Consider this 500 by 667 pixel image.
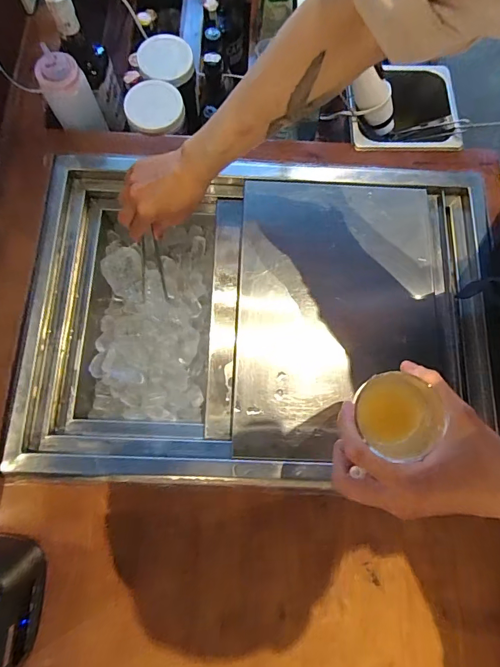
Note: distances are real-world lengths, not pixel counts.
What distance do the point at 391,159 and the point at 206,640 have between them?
673 millimetres

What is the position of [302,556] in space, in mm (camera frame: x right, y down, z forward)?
(63, 265, 502)

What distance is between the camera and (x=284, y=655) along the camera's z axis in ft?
1.57

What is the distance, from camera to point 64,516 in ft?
1.65

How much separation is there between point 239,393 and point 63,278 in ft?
0.97

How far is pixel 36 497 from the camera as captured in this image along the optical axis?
50.3 centimetres

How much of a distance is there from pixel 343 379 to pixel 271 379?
9.3cm

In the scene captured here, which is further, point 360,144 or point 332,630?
point 360,144

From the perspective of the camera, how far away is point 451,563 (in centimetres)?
50.0

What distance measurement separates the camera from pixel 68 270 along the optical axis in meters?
0.57

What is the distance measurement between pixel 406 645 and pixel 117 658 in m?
0.32

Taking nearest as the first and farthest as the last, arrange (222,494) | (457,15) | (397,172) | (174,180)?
1. (457,15)
2. (174,180)
3. (222,494)
4. (397,172)

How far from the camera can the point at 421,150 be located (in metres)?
0.60

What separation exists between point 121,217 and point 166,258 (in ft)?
0.45

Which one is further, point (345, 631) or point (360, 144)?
point (360, 144)

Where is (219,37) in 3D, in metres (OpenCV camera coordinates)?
(-0.057, -0.551, 0.712)

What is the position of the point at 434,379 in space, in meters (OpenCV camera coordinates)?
(0.148, 0.036, 0.325)

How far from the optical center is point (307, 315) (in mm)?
546

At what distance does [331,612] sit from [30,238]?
618 mm

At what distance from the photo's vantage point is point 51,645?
47.9cm

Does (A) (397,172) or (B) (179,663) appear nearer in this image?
(B) (179,663)

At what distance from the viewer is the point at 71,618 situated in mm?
485

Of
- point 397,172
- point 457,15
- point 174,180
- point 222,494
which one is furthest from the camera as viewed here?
point 397,172
